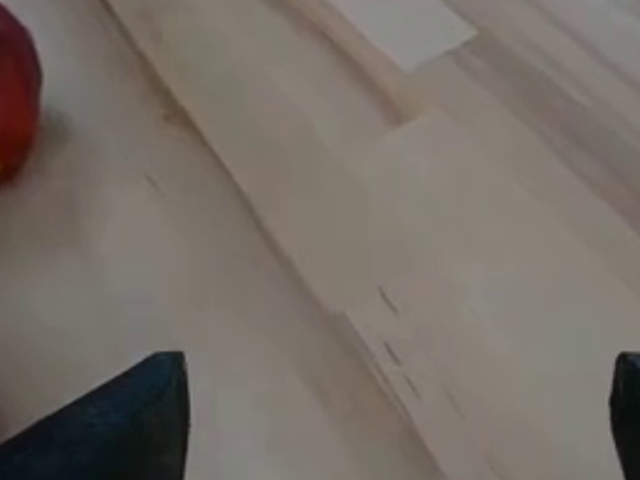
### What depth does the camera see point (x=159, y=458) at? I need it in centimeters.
~9.1 cm

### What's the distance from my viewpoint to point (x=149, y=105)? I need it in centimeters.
~38.7 cm

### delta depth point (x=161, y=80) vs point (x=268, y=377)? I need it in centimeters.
~10.9 cm

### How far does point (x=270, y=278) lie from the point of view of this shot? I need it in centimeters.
~31.4 cm

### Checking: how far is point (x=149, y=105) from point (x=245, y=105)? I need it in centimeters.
~4.9 cm

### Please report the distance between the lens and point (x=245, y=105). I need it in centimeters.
~37.5 cm

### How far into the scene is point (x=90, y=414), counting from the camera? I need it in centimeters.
~8.5 cm

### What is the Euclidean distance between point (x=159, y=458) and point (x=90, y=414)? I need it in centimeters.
~1.1 cm

